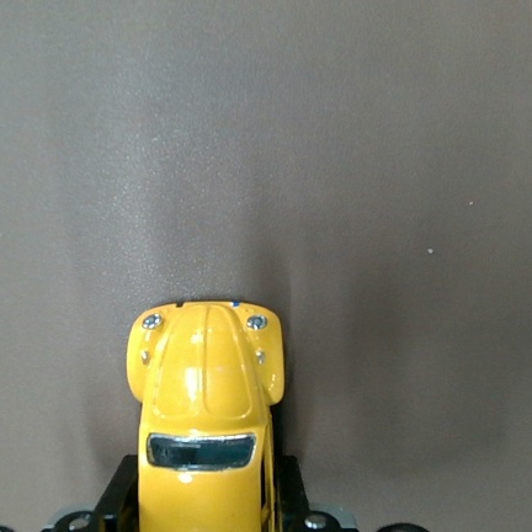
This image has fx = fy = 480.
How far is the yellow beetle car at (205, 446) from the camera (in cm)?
13.4
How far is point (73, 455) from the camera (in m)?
0.165
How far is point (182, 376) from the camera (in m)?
0.130
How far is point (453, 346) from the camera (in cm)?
15.3
